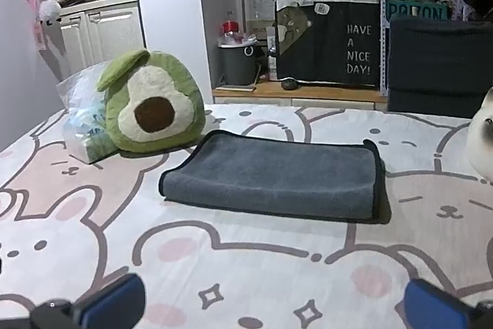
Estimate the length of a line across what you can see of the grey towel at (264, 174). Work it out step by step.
True span ~ 30.5 cm
Endpoints: (175, 168), (383, 182)
Apparent span = sqrt((383 - 175)**2 + (182 - 168)**2) = 208 px
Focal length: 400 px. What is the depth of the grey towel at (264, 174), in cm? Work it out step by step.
Depth = focal length * true span / apparent span = 400 * 30.5 / 208 = 58.7 cm
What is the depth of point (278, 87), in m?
2.410
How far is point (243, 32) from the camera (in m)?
2.503
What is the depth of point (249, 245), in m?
0.469
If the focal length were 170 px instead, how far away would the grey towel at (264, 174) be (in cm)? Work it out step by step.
Depth = focal length * true span / apparent span = 170 * 30.5 / 208 = 24.9 cm
